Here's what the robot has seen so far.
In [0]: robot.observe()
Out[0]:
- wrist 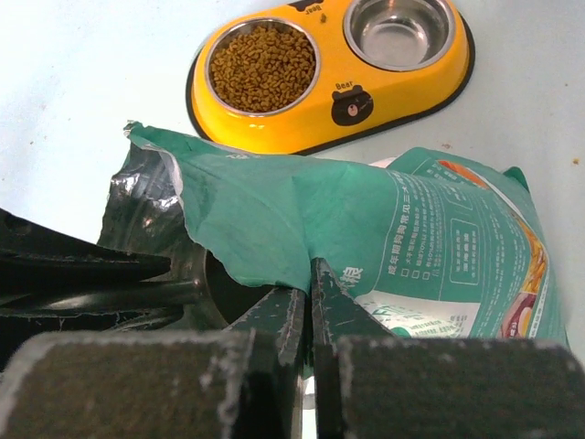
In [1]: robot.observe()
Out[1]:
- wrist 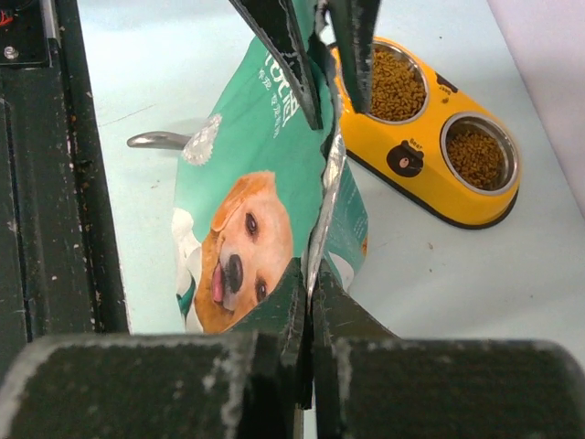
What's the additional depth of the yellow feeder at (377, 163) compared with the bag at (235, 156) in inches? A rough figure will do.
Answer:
Approximately 12 inches
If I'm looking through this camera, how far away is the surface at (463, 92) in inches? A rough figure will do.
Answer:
Approximately 26 inches
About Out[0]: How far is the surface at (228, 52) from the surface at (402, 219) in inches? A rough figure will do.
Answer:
Approximately 16 inches
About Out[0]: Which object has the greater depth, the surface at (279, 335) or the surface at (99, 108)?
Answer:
The surface at (99, 108)
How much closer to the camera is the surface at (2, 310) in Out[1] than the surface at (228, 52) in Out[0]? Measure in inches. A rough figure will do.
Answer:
3 inches
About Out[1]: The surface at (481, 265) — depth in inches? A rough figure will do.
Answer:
Approximately 22 inches
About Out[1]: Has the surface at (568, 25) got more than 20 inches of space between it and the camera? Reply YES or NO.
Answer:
YES
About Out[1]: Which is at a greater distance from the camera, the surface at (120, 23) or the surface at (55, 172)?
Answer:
The surface at (120, 23)
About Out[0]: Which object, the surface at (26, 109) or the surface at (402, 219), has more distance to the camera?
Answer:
The surface at (26, 109)
